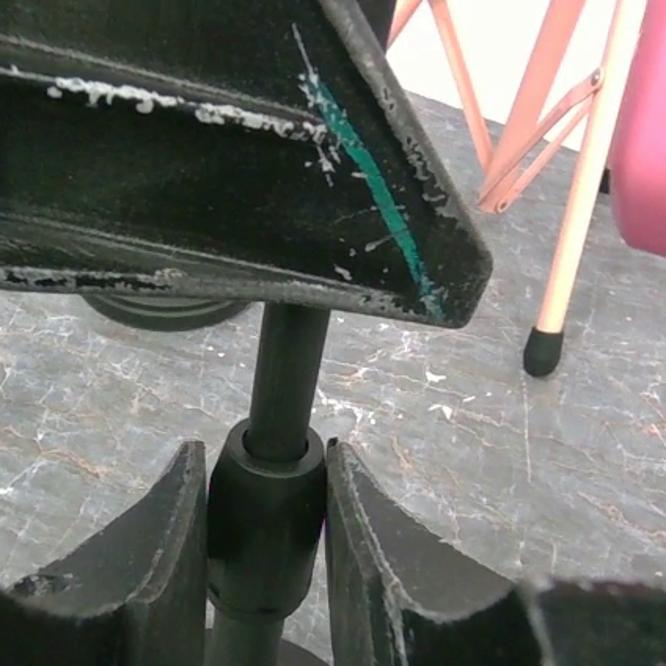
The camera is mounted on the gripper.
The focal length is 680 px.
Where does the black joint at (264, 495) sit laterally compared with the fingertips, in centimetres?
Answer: left 0.1 centimeters
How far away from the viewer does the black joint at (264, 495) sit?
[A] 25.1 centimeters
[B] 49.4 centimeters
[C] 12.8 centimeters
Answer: C
